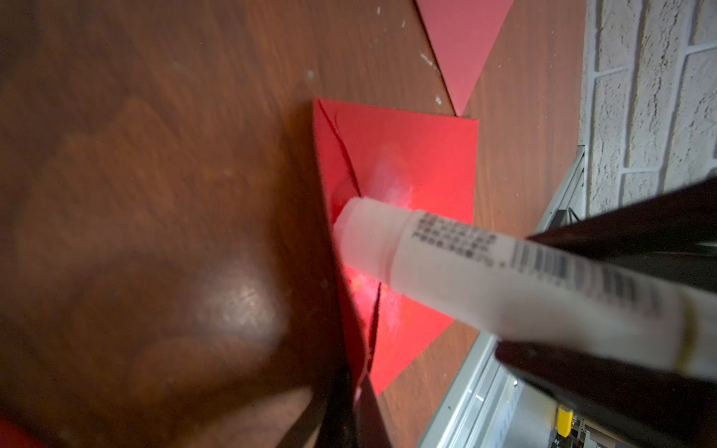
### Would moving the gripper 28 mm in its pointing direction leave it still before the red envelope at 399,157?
yes

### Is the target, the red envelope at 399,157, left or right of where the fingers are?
right

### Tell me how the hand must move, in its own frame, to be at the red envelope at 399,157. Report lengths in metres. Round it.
right 0.02 m, then up 0.07 m, then forward 0.04 m

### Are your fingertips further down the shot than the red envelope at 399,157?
yes

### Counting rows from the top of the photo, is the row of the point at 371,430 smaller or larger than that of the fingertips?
larger

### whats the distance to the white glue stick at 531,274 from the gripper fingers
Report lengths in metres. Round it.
approximately 0.07 m

